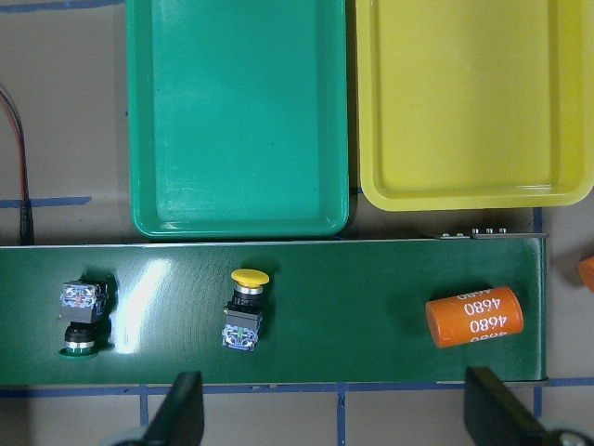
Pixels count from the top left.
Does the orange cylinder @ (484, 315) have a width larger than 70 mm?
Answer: No.
